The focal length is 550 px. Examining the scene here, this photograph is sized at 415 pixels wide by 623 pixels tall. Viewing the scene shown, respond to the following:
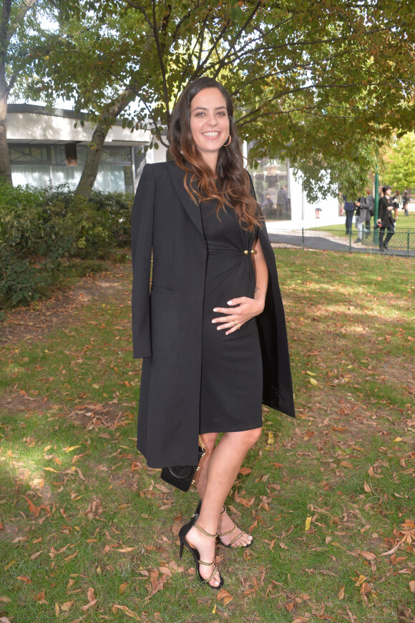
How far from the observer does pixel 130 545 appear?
11.4ft

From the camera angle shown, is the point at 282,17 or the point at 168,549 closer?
the point at 168,549

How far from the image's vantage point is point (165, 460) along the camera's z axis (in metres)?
2.87

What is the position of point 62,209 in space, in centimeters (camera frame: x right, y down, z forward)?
(-294, -206, 1119)

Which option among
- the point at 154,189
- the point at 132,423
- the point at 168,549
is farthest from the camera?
the point at 132,423

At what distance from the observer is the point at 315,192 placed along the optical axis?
70.4 feet

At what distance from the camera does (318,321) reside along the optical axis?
884 centimetres

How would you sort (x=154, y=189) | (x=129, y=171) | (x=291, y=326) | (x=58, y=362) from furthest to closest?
(x=129, y=171) → (x=291, y=326) → (x=58, y=362) → (x=154, y=189)

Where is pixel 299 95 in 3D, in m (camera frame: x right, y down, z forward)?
(1.81, -4.25, 10.85)

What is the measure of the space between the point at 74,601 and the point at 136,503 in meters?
0.98

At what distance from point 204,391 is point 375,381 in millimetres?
3755

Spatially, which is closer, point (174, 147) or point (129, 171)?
point (174, 147)

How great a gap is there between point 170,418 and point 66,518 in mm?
1453

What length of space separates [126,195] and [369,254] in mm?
7504

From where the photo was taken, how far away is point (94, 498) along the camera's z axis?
3969 millimetres

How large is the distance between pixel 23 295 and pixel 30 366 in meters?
2.30

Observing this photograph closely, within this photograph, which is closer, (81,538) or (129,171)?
(81,538)

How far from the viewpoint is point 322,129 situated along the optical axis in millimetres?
8578

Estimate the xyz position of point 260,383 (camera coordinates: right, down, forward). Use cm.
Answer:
(29, 39, 301)

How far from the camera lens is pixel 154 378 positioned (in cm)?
282

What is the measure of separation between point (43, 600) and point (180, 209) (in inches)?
87.6

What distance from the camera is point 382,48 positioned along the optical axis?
676 centimetres

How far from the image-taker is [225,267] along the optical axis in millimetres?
2848
